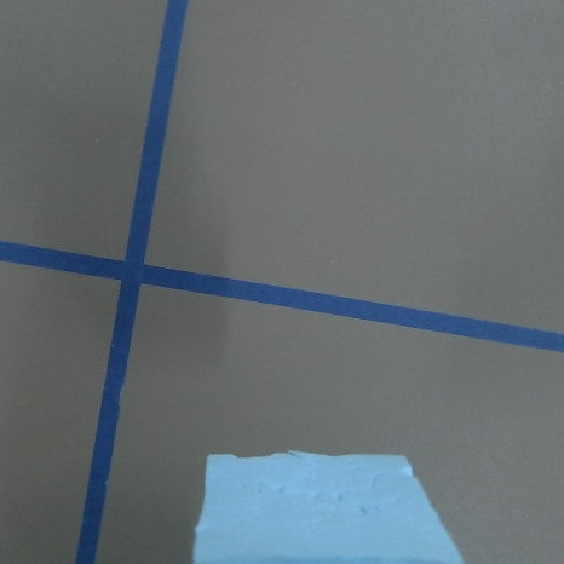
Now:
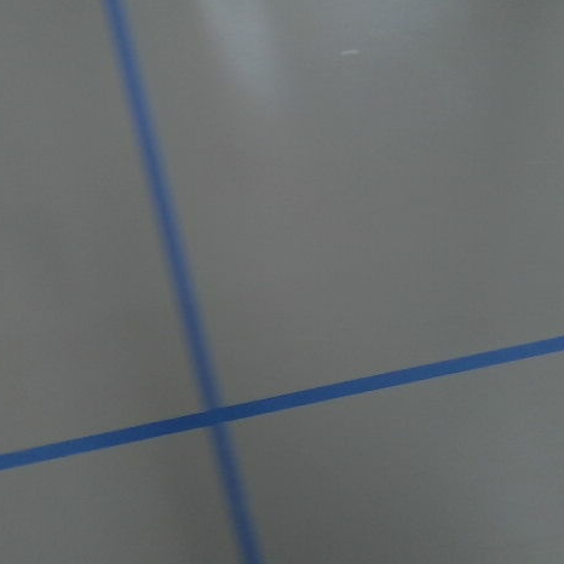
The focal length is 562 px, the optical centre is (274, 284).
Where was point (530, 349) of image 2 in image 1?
[490, 332]
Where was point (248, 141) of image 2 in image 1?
out of view
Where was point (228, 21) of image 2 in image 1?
out of view
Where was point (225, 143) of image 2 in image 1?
out of view
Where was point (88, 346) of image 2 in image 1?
out of view
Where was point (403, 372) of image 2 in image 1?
[321, 298]
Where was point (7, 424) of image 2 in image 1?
out of view
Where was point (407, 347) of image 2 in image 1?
[337, 270]
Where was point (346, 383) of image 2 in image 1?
[244, 284]
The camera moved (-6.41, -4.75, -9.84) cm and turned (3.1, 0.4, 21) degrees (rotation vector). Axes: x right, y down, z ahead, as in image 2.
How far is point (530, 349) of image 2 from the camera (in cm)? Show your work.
Same point in image 1: (490, 332)
Lens distortion: small
With the camera's turn undone = (490, 332) rotated by (-3.1, -0.4, -21) degrees = (494, 282)
Shift in y = 282 - 349 = -67 px
Pixels from centre = 282 - 284 = -2 px
Depth = (focal length * move down - pixels from centre * move ahead) / shift = (562 * (-4.75) - (-2) * (-9.84)) / (-67) = (-2669.5 - 19.68) / (-67) = -2689.18 / (-67) = 40.1 cm
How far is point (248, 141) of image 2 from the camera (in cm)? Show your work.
Same point in image 1: out of view, so can't triangulate
Estimated depth ≈ 39.3 cm
